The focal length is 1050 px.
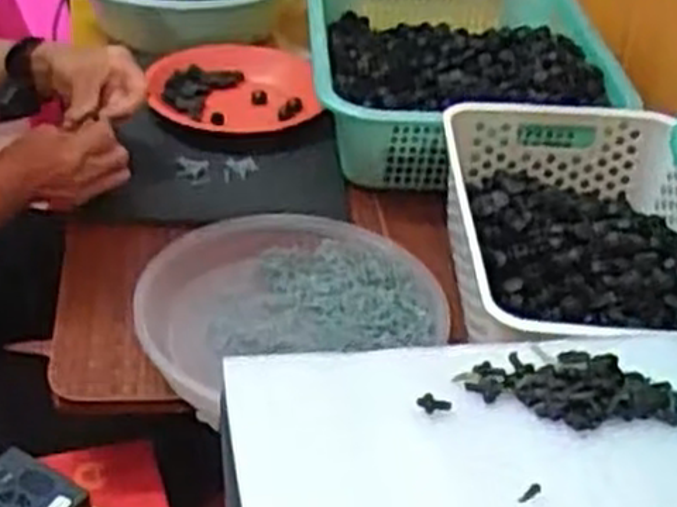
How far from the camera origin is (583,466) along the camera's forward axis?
44.1 centimetres

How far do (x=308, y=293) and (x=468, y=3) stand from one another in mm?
619

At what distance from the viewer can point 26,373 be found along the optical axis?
102.0 cm

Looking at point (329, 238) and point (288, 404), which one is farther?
point (329, 238)

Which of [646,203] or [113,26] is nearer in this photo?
[646,203]

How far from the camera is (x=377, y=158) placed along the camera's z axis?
3.433 ft

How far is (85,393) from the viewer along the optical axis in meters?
0.789

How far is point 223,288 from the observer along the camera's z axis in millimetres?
898

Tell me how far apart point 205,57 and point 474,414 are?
0.876 metres

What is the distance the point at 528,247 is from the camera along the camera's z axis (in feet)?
2.730

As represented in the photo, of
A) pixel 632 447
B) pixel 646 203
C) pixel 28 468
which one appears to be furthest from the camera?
pixel 646 203

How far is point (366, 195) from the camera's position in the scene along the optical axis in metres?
1.077

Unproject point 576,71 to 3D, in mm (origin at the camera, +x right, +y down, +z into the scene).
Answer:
(245, -190, 1110)

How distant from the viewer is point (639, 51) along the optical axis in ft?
4.389

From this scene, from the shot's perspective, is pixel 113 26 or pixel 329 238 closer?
pixel 329 238

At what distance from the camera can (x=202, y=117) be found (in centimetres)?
114.5

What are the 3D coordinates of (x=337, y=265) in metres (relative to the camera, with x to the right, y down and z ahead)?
(-0.001, 0.010, 0.909)

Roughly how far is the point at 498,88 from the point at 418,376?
679 mm

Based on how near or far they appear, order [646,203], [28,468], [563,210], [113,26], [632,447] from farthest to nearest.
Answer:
[113,26] → [646,203] → [563,210] → [28,468] → [632,447]

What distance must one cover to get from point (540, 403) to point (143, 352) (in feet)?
1.373

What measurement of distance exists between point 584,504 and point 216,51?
0.933 metres

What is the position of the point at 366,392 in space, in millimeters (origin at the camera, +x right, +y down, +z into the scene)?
(12, 61, 467)

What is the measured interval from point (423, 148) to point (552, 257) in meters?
0.234
